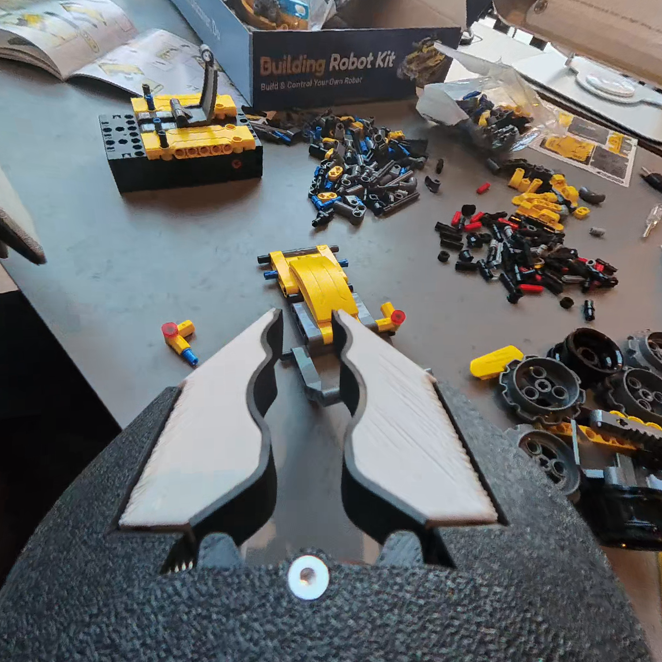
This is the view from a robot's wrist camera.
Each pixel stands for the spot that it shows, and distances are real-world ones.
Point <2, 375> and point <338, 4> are 536 millimeters apart.
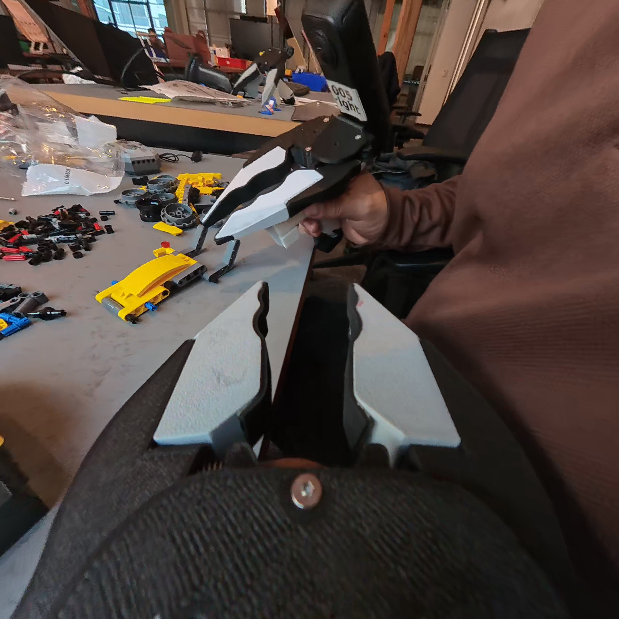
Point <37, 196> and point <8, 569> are 440 millimeters apart.
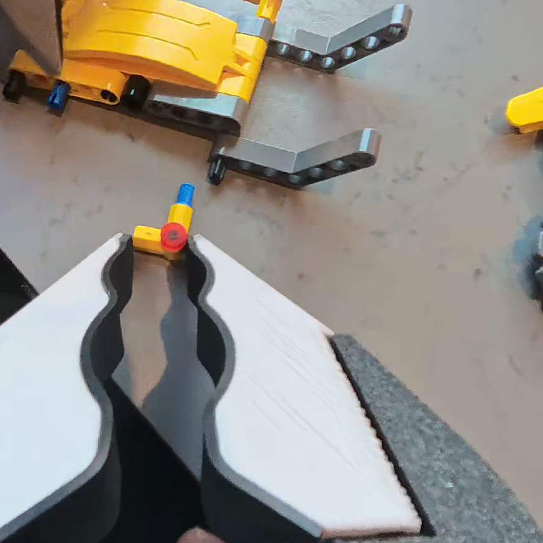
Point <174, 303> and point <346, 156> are 64 millimeters apart.
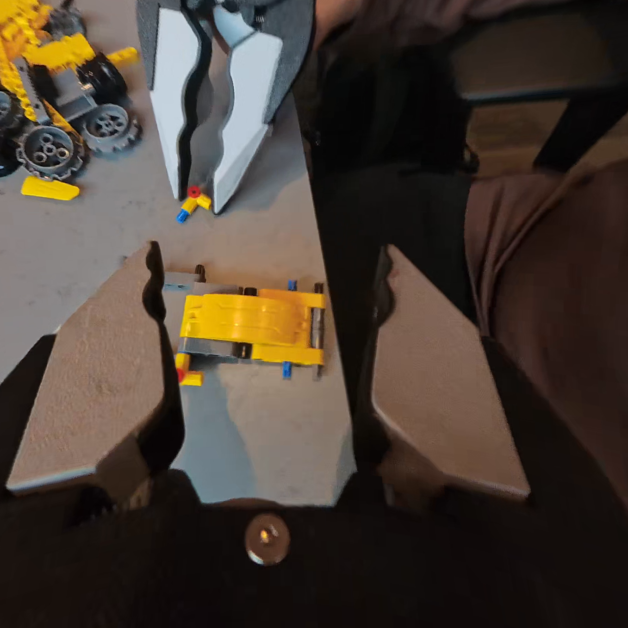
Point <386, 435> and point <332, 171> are 826 millimeters apart.
